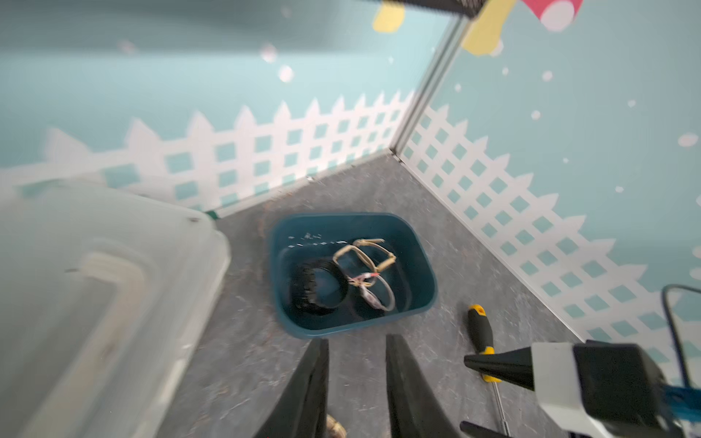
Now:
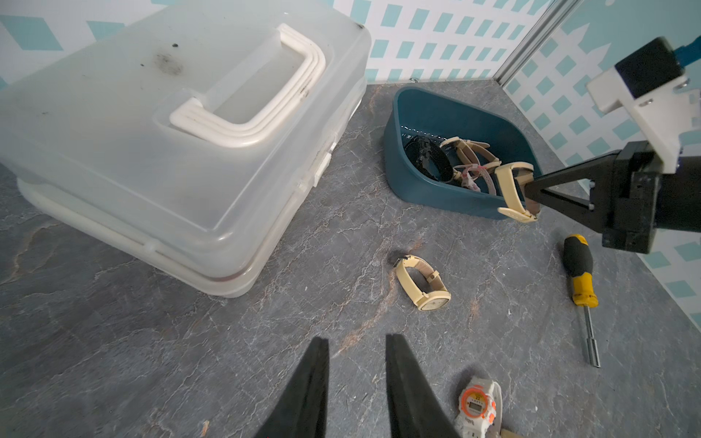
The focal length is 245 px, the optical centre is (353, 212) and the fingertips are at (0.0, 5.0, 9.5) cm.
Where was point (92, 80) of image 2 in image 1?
out of view
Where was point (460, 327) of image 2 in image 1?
out of view
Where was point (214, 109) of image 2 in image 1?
out of view
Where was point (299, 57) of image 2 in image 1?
[110, 290]
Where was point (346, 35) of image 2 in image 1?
[175, 236]
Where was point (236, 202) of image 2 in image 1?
out of view
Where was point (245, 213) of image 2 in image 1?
out of view
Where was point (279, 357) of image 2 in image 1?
out of view
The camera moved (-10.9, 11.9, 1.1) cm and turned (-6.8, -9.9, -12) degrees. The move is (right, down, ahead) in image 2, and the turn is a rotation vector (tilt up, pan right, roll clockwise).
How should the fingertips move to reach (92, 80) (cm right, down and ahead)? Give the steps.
Match in image 1: out of view, so can't triangulate
Depth: about 13.7 cm
Right of the camera: about -14.7 cm
Down from the camera: about -6.9 cm
Offset = (right, down, depth) - fingertips = (-14.7, -6.9, 13.7) - (0.0, 5.0, 9.5) = (-14.7, -11.9, 4.2) cm
Would closing now pinch that exact spot? no
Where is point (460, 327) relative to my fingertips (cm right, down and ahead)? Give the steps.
Match in image 1: out of view, so can't triangulate
Depth: about 28.6 cm
Right of the camera: about 12.5 cm
Down from the camera: about 12.6 cm
Offset = (right, down, depth) - fingertips = (12.5, 12.6, 28.6) - (0.0, 5.0, 9.5) = (12.5, 7.6, 19.1) cm
Would closing now pinch that exact spot? no
